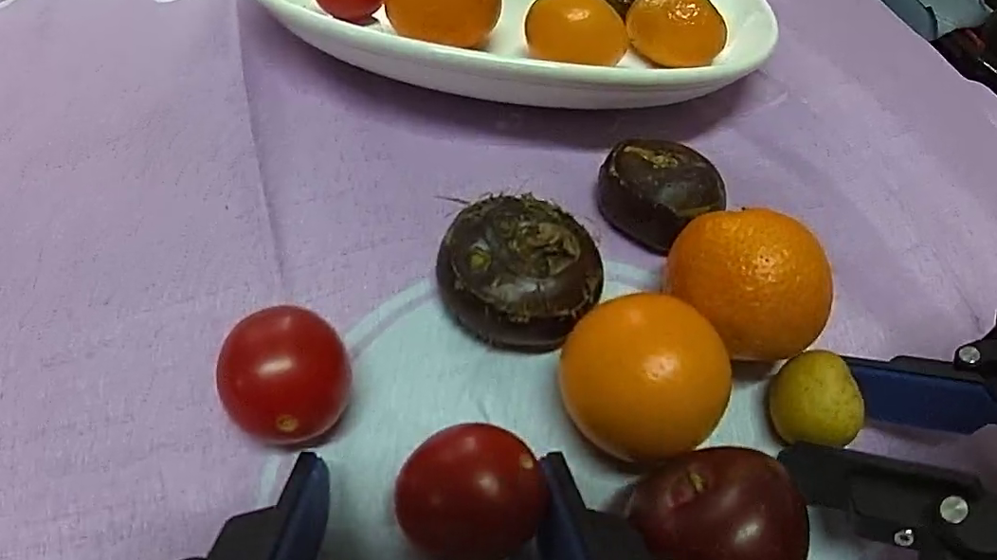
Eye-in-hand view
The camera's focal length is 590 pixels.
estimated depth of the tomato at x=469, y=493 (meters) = 0.100
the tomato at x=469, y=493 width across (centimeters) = 2.8
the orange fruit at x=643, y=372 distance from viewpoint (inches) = 4.3
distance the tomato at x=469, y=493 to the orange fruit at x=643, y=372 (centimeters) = 4.2
